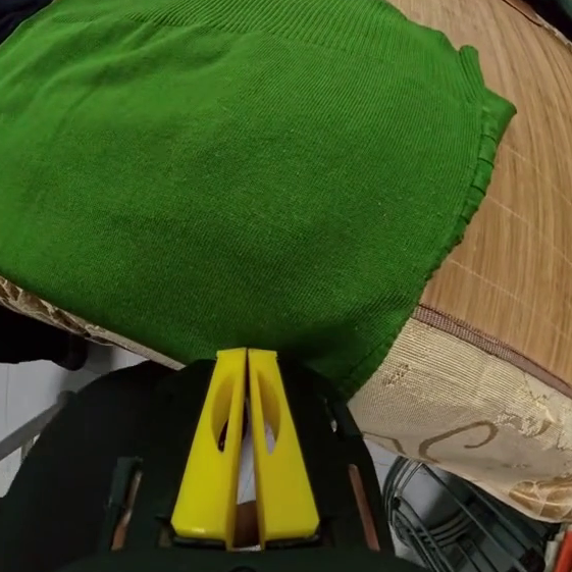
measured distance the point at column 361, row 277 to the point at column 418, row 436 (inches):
6
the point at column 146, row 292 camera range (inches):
6
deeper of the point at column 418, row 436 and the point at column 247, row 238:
point at column 418, row 436
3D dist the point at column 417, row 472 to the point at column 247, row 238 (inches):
34
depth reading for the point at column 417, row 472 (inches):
26
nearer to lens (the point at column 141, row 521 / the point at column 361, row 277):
point at column 141, row 521
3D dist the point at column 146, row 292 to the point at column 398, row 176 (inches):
6
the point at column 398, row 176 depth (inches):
6
